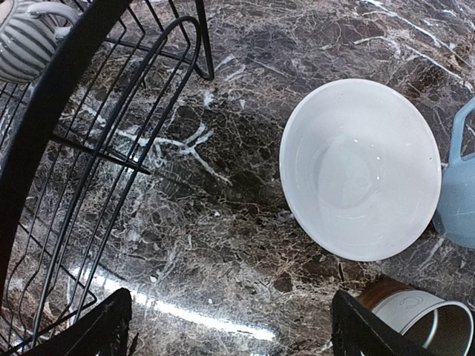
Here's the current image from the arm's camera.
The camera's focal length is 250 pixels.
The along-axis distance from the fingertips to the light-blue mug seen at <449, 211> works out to 6 cm.
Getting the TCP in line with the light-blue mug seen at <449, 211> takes 17 cm right and 0 cm up.
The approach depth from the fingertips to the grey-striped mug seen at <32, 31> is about 14 cm.
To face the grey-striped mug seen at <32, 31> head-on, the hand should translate 19 cm left and 14 cm up.
